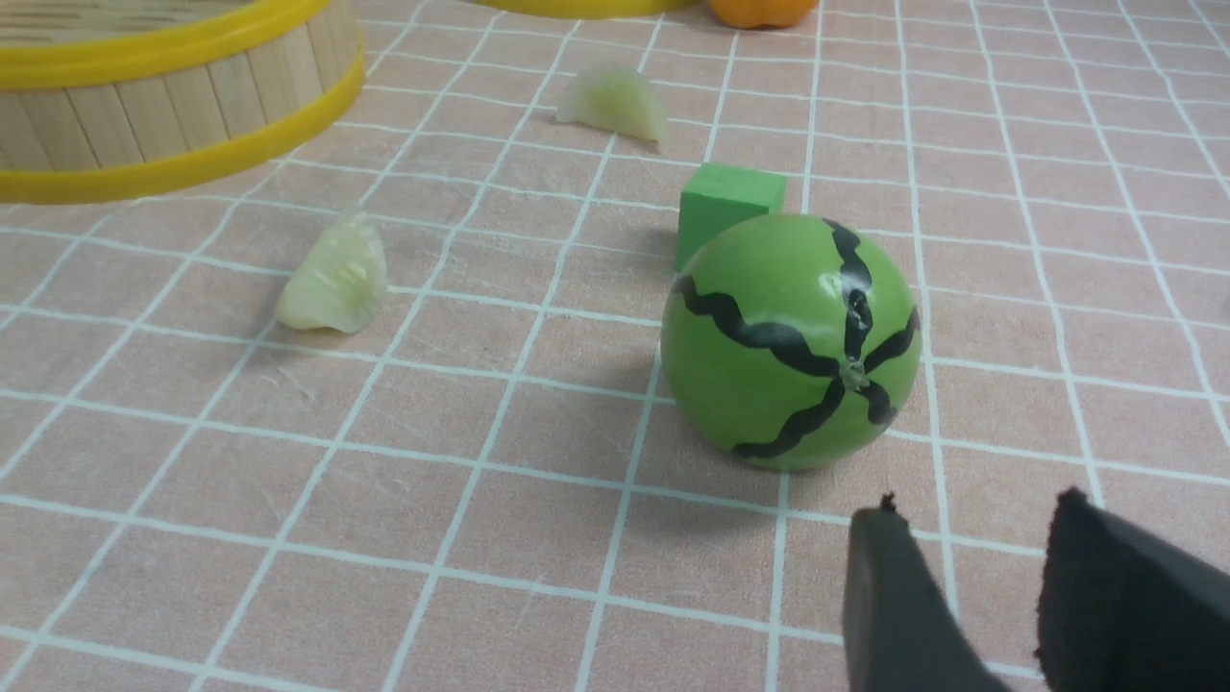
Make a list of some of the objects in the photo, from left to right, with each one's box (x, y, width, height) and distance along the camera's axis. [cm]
yellow round basket: [0, 0, 365, 204], 35.7 cm
green toy watermelon: [661, 213, 260, 258], 23.1 cm
green block: [676, 162, 112, 110], 32.7 cm

